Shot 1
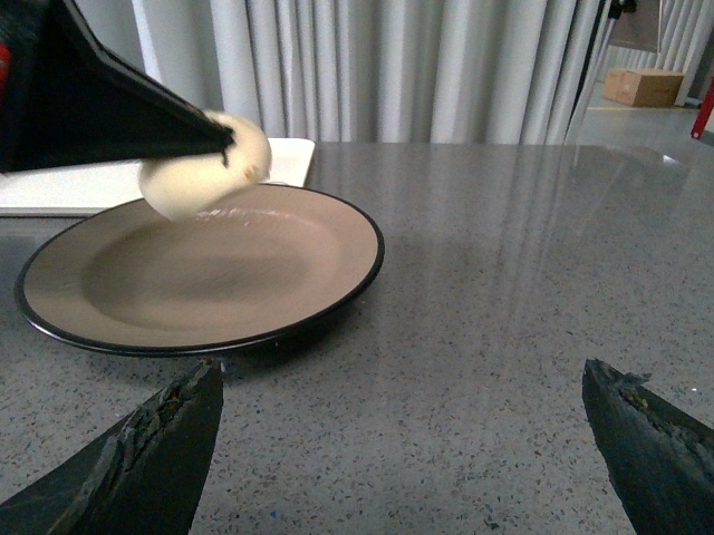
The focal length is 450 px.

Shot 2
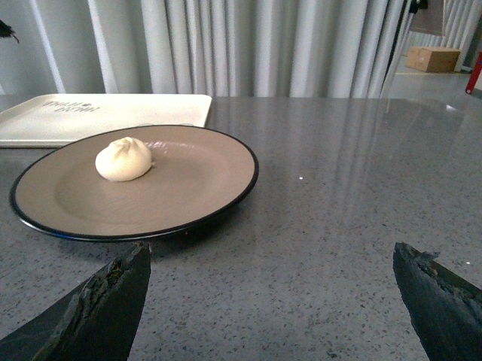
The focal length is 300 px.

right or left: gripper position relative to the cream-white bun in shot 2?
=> right
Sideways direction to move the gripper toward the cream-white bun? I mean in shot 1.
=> left
